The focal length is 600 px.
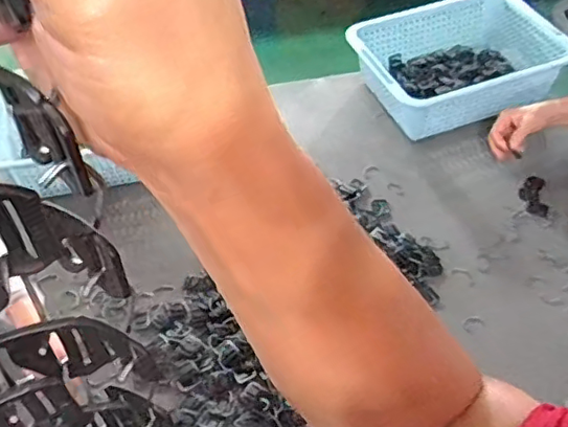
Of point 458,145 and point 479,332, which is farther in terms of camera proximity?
point 458,145

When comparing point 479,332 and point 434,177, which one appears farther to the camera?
point 434,177

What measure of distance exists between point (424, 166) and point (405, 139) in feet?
0.299

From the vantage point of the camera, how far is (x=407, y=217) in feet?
3.477

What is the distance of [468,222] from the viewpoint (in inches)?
41.54

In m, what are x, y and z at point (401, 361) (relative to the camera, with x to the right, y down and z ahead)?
(0.049, 0.062, 0.249)

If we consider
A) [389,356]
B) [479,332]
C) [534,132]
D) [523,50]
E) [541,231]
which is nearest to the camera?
[389,356]

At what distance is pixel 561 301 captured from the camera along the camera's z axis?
3.117 feet

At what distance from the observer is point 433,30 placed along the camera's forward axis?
4.402 ft

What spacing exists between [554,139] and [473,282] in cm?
34.6

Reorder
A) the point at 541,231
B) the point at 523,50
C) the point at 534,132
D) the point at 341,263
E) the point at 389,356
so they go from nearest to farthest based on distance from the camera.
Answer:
the point at 341,263, the point at 389,356, the point at 541,231, the point at 534,132, the point at 523,50

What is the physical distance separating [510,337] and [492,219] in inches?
8.92

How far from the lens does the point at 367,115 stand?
4.115 ft

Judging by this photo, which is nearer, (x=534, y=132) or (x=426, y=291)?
(x=426, y=291)

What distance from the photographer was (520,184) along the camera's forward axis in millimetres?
1102

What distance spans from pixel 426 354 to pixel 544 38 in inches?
46.28

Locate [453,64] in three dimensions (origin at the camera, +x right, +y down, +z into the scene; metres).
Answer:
(0.368, -0.323, 1.331)

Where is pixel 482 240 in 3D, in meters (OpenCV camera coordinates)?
(0.338, 0.046, 1.025)

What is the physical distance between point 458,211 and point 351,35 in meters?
0.439

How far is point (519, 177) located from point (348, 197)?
1.027 ft

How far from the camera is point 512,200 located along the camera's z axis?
42.67 inches

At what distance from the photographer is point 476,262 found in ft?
3.284

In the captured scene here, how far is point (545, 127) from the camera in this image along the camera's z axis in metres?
1.147
